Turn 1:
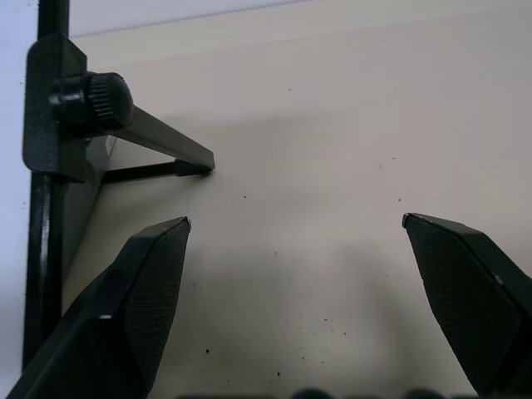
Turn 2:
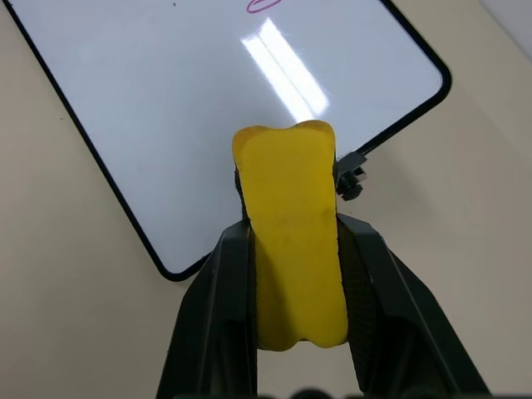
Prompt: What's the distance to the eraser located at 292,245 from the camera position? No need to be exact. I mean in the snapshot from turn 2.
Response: The depth is 8 centimeters.

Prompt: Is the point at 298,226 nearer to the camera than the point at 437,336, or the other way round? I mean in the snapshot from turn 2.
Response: The point at 437,336 sits closer.

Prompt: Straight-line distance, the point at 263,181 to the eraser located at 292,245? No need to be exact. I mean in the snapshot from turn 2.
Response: I'd say 2 centimeters.

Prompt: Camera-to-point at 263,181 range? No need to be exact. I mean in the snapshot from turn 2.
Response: The camera is 9 centimeters from the point at 263,181.

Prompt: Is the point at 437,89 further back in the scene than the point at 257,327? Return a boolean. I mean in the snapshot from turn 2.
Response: True

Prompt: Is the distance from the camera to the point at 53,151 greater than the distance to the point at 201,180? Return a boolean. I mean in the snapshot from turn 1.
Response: False

